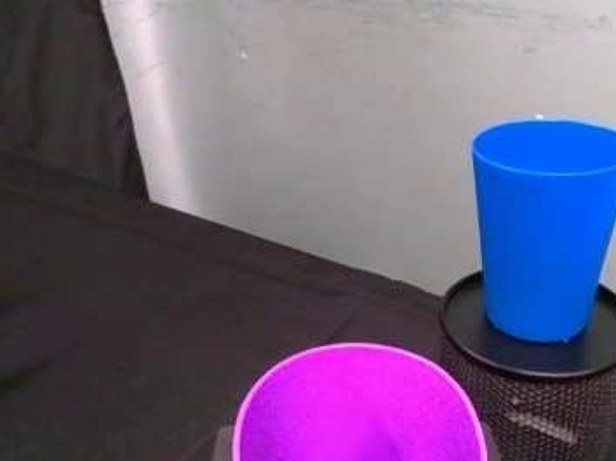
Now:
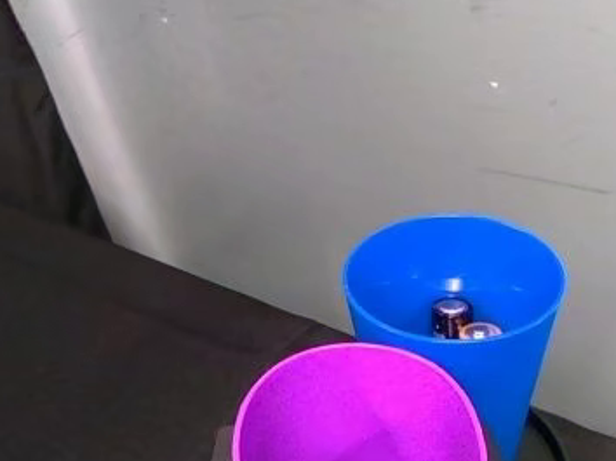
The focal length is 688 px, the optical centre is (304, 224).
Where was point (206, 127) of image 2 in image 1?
[267, 154]
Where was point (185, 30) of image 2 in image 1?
[261, 64]
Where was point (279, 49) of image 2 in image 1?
[347, 83]
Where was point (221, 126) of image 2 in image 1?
[283, 153]
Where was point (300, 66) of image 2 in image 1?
[364, 99]
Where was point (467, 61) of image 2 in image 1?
[516, 96]
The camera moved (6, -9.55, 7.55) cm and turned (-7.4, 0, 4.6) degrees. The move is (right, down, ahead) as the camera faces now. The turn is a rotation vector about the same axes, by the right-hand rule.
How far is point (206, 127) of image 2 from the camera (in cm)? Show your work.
Match in image 1: (267, 154)
Lens distortion: small
Corrected for the turn = (267, 154) rotated by (7.4, 0, -4.6) degrees = (257, 66)
Disparity in y = 66 - 127 = -61 px
Pixels from centre = 66 - 224 = -158 px
Depth = (focal length * move down - pixels from centre * move ahead) / disparity = (688 * (-9.55) - (-158) * 7.55) / (-61) = (-6570.4 - (-1192.9)) / (-61) = -5377.5 / (-61) = 88.2 cm
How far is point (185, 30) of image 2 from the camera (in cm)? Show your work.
Match in image 1: (261, 64)
Lens distortion: small
Corrected for the turn = (261, 64) rotated by (7.4, 0, -4.6) degrees = (242, -29)
Disparity in y = -29 - 30 = -59 px
Pixels from centre = -29 - 224 = -253 px
Depth = (focal length * move down - pixels from centre * move ahead) / disparity = (688 * (-9.55) - (-253) * 7.55) / (-59) = (-6570.4 - (-1910.15)) / (-59) = -4660.25 / (-59) = 79.0 cm
